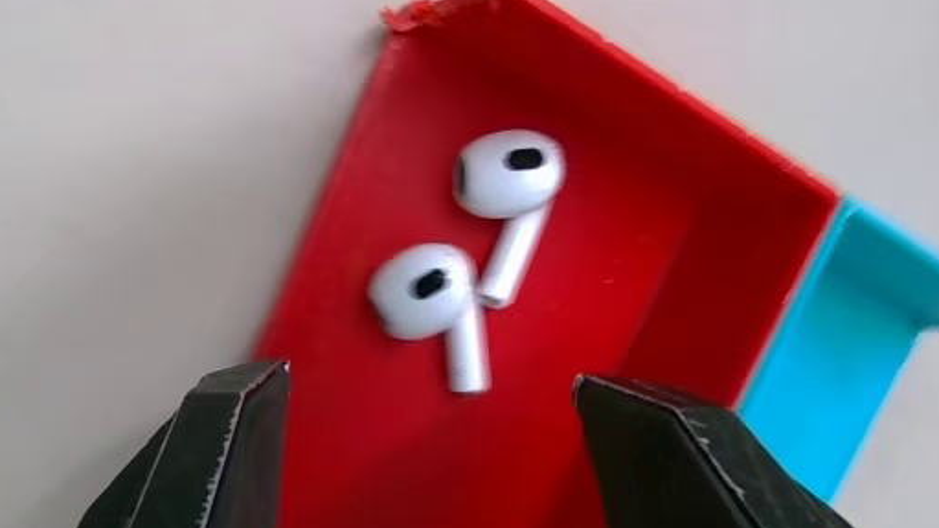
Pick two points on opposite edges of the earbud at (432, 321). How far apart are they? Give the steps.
True size ≈ 1.8 cm
Opposite edges: (387, 330), (481, 312)
Apparent size = √((481 − 387)² + (330 − 312)²) = 96 px
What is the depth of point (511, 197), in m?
0.12
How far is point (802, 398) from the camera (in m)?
0.17
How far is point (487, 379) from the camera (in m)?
0.14
